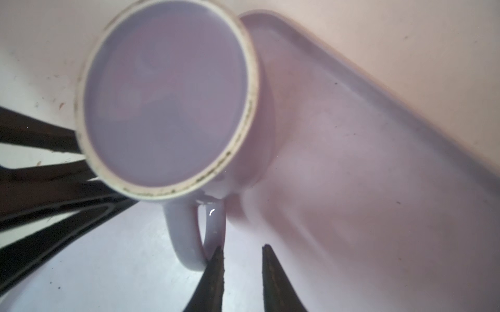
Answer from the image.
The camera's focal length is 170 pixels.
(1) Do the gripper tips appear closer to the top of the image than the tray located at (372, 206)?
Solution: No
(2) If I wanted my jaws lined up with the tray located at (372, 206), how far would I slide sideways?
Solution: Right: 0.094 metres
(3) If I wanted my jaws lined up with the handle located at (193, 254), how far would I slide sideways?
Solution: Left: 0.020 metres
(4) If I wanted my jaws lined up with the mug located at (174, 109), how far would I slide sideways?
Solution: Left: 0.021 metres
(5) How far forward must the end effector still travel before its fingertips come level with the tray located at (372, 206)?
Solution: 0.031 metres
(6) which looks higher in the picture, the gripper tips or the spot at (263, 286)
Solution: The gripper tips
